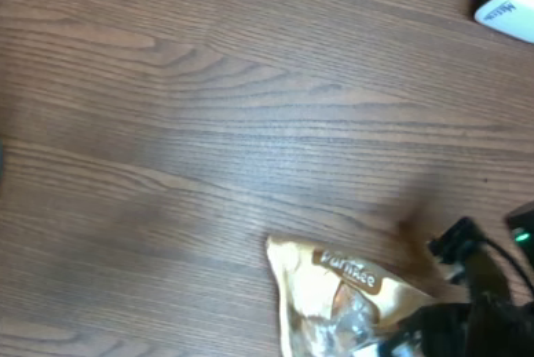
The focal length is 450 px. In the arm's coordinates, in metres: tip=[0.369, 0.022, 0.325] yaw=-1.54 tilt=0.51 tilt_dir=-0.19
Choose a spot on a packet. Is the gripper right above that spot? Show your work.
Packet: at (347, 301)
Going straight down, the gripper lands at: (181, 208)
Offset right in the picture ≈ 0.153 m
Offset up in the picture ≈ -0.085 m
Picture right, in the arm's axes = (cos(yaw), sin(yaw)) = (cos(-1.54), sin(-1.54)) = (0.031, -1.000)
Picture up, in the arm's axes = (-sin(yaw), cos(yaw)) = (1.000, 0.031)
Move = offset right · picture right + offset up · picture up = 0.153 · (0.031, -1.000) + (-0.085) · (1.000, 0.031) = (-0.080, -0.156) m
Target = tip + move = (0.369, 0.022) + (-0.080, -0.156) = (0.289, -0.134) m
Length of the move = √((-0.080)² + (-0.156)²) = 0.175 m
Lined up (within 0.02 m)? 0.175 ≥ 0.02, so no
